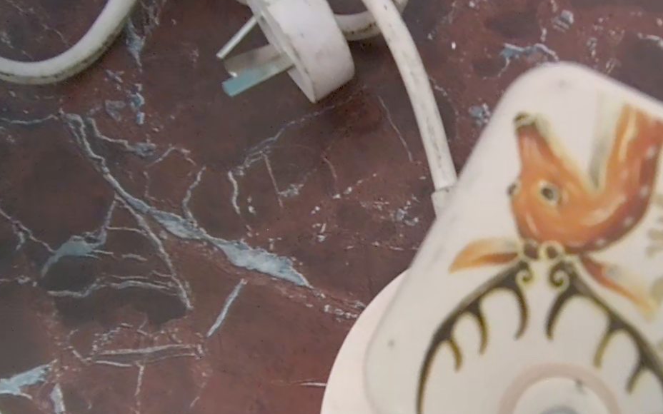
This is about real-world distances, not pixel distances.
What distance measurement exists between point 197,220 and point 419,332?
0.444ft

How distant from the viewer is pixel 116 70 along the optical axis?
0.706 ft

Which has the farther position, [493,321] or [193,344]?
[193,344]

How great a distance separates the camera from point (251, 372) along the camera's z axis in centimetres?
16.7

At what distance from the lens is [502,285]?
0.205 ft

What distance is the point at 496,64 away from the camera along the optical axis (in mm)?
160

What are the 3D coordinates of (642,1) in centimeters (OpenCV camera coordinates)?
(10.0, -6.3, 14.7)

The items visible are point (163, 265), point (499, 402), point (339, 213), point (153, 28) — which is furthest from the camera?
point (153, 28)

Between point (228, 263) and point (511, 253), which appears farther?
point (228, 263)

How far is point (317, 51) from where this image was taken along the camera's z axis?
0.146 m

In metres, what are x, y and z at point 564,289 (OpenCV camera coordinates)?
(0.031, 0.010, 0.059)

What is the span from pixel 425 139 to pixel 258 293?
2.92 inches

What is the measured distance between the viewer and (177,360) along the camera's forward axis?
0.178 m

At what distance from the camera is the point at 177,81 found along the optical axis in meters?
0.204

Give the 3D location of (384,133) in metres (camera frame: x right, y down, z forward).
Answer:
(0.019, -0.023, 0.169)

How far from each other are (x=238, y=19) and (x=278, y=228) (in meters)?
0.075

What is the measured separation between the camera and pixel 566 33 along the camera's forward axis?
15.4 cm

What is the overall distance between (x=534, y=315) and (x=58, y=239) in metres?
0.193

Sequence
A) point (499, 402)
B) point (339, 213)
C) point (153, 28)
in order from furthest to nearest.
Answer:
point (153, 28)
point (339, 213)
point (499, 402)

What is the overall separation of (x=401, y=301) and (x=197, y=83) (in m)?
0.153

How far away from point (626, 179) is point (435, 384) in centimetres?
3.7

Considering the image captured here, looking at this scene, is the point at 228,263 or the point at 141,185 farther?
the point at 141,185

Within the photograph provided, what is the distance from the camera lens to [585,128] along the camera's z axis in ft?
0.210
